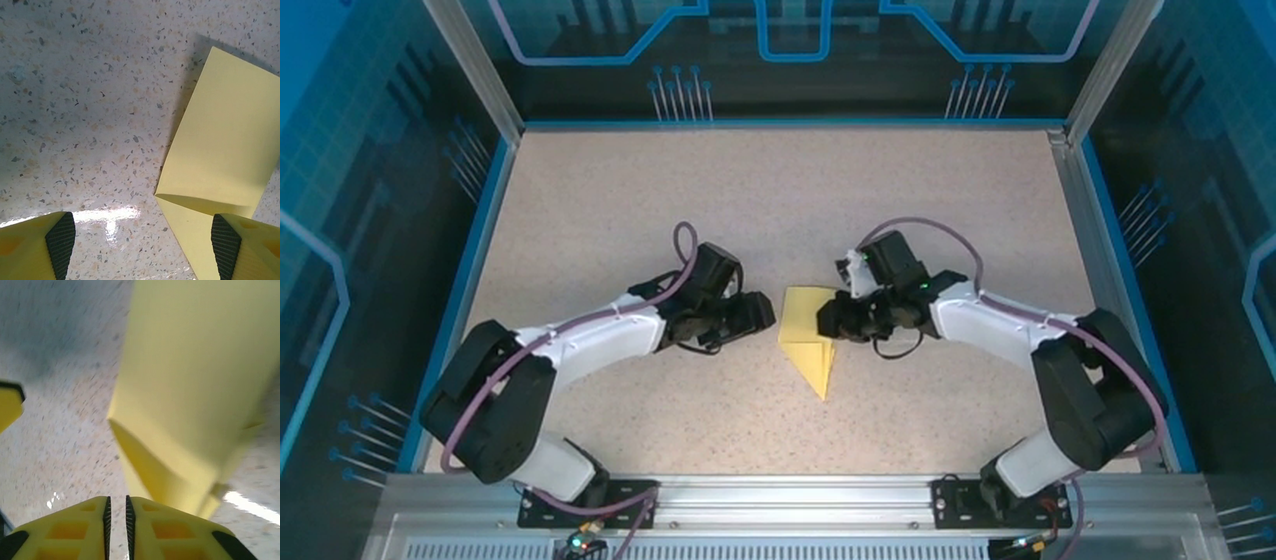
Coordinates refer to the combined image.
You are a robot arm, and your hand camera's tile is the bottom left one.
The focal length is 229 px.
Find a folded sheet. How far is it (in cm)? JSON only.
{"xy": [202, 385], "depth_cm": 13.0}
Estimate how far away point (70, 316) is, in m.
0.193
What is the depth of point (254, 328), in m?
0.110
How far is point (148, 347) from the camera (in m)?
0.149
